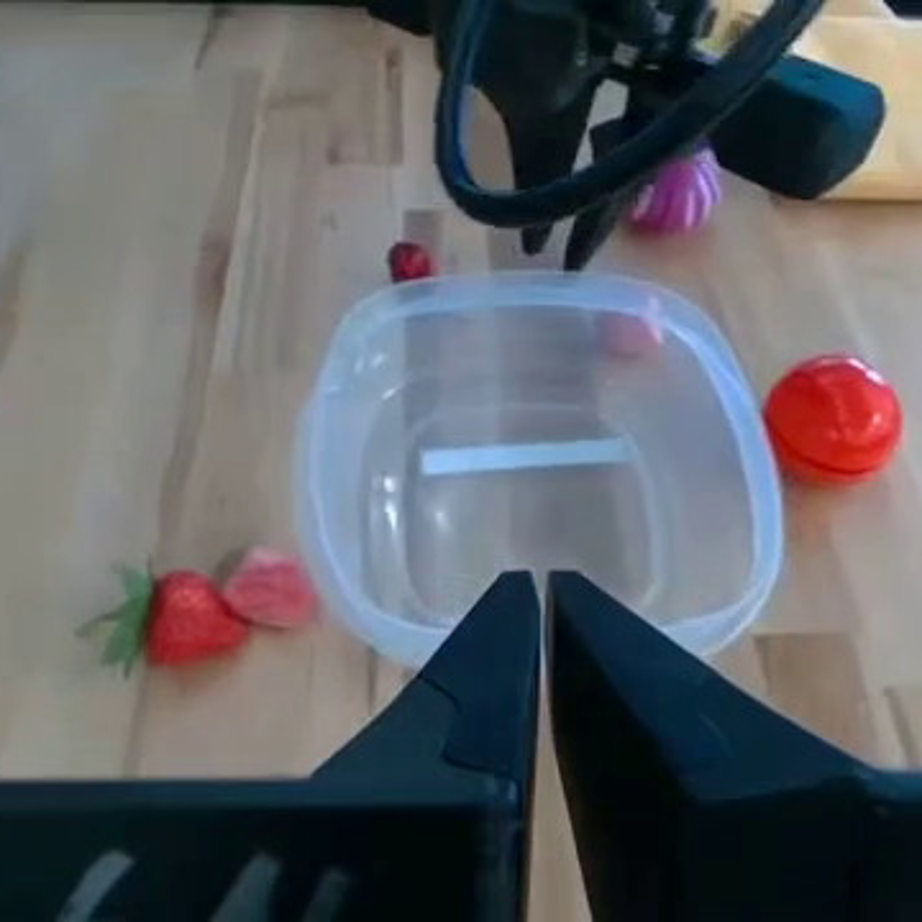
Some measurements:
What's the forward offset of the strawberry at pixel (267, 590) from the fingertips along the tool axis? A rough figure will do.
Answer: 7 inches
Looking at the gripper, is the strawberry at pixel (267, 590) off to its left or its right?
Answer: left
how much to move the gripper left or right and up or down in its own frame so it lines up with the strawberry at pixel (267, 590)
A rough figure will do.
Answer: 3 inches to the left / 4 inches down
